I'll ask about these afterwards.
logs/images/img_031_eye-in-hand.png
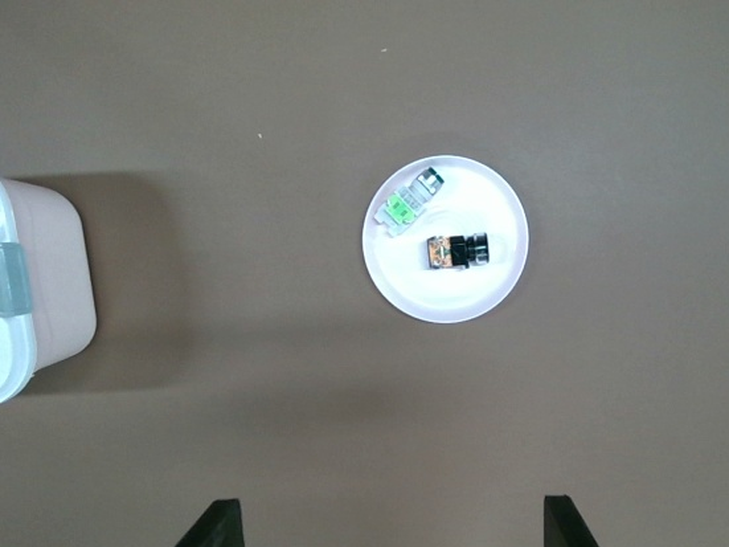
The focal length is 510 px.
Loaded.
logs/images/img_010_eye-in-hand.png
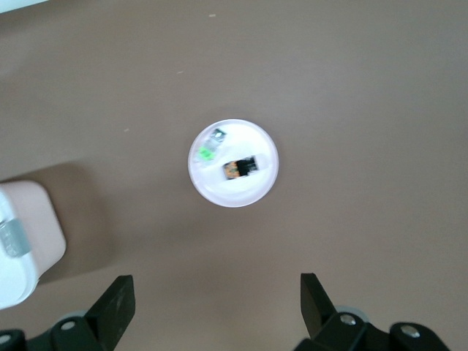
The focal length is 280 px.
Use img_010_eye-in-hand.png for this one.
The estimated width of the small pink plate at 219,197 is 19.1 centimetres.
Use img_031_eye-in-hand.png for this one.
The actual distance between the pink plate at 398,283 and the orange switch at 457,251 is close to 7.8 centimetres.
